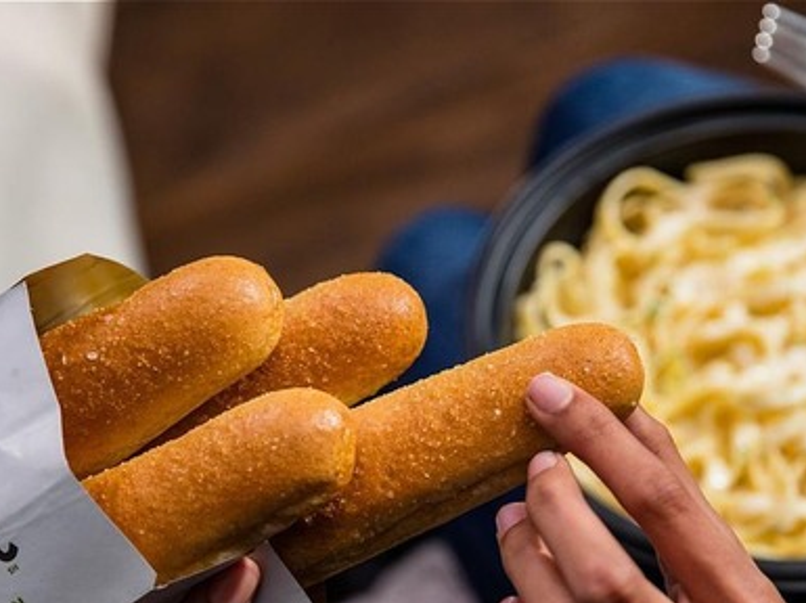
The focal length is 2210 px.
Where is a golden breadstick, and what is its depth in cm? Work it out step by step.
Position in the image: (453, 447)
Edges: (285, 560), (620, 333)
Apparent span = √((620 - 285)² + (560 - 333)²) = 405 px
Actual span ≈ 11.1 cm
Depth = focal length · actual span / apparent span = 2210 · 11.1 / 405 = 60.6 cm
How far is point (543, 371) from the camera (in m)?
0.604
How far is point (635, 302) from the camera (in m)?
0.824
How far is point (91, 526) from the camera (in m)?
0.578
